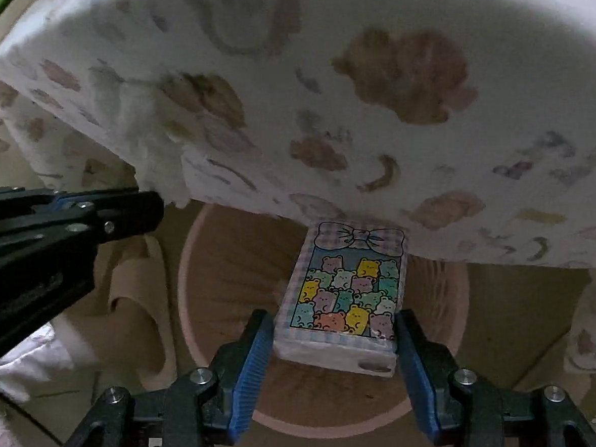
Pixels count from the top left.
The true width of the bear-print tissue pack is 52 mm.
The range from the camera to the pink bin is 248 mm.
In the real scene, the bear-print tissue pack seen at [346, 295] and the pink bin seen at [333, 404] are separated by 169 mm, point to point.
